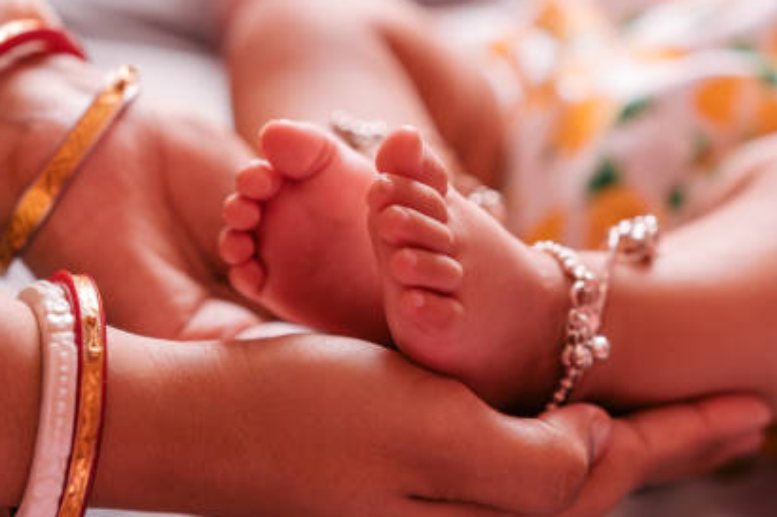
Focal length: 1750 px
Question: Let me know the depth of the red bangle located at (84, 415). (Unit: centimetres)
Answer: Around 37.4 centimetres.

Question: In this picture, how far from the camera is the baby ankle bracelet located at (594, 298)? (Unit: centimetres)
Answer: The baby ankle bracelet located at (594, 298) sits about 44.3 centimetres away.

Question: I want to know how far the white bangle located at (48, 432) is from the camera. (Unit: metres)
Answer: Estimated at 0.372 metres.

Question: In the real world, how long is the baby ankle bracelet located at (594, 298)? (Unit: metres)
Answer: around 0.052 metres

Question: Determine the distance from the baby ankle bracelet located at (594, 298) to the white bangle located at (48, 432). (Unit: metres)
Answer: About 0.143 metres apart.

